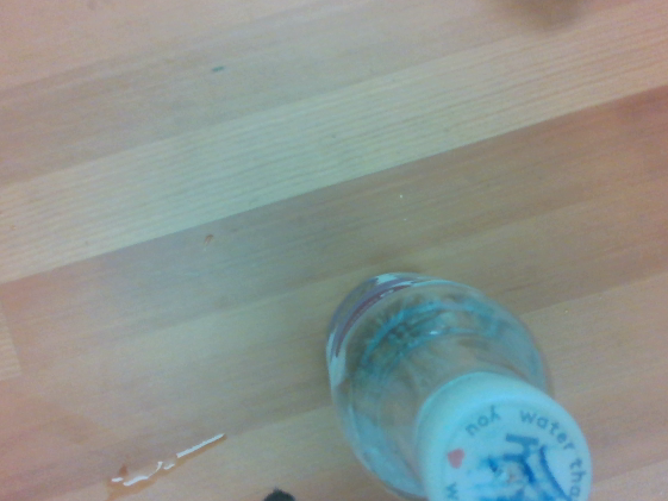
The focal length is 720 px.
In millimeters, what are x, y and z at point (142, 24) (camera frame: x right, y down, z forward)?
(-91, -107, 342)

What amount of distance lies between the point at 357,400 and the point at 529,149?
0.191 m

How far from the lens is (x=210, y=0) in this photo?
0.345m

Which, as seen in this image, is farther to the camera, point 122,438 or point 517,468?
point 122,438

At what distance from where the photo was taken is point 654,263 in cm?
35.0

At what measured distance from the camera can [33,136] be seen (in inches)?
13.30

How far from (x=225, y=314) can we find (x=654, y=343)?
204mm

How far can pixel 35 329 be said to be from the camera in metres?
0.335

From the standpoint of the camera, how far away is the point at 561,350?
347mm

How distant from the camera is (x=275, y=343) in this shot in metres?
0.341

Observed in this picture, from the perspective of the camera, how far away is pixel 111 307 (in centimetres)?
33.7

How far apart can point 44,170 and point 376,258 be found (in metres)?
0.161

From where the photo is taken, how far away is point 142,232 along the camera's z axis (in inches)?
13.35

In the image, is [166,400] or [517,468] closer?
[517,468]

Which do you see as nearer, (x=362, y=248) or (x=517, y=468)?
(x=517, y=468)

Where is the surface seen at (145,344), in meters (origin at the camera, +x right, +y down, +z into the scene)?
(-0.088, 0.044, 0.338)

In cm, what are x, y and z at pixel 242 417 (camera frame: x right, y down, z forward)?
(-4.3, 7.8, 33.9)

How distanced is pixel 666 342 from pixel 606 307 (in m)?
0.033

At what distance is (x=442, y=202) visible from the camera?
34.7cm

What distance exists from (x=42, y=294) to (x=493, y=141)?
225 mm

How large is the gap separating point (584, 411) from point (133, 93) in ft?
0.856
